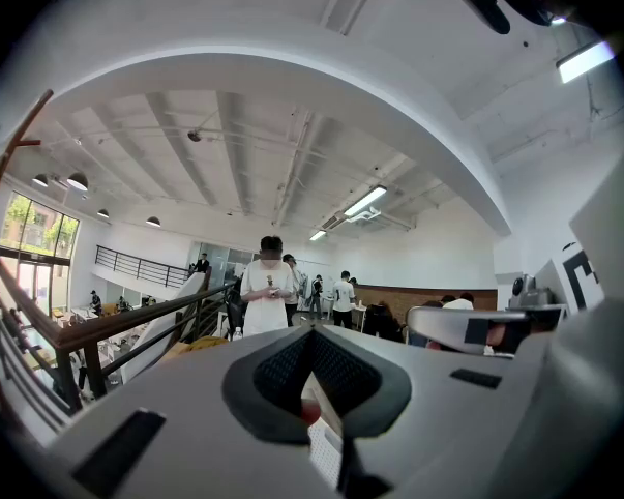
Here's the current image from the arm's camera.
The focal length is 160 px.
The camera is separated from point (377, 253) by 444.2 centimeters.
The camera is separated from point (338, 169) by 284.3 centimeters.
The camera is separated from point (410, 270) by 323.4 centimeters.
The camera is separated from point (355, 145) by 224.1 centimeters.
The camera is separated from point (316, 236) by 525.9 centimeters.
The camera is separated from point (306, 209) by 476.0 centimeters.
